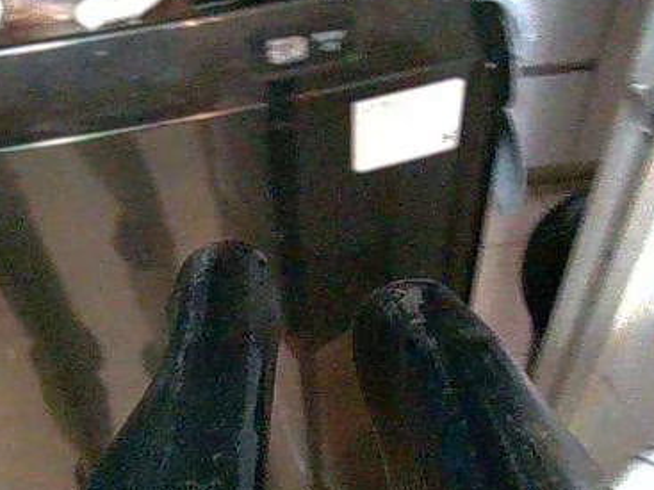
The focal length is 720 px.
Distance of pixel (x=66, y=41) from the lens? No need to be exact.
approximately 341 millimetres
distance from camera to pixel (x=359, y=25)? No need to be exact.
approximately 363 millimetres
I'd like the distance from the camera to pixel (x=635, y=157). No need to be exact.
approximately 390 millimetres
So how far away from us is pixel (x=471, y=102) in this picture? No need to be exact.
approximately 407 millimetres
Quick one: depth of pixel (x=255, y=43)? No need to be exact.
approximately 355 millimetres
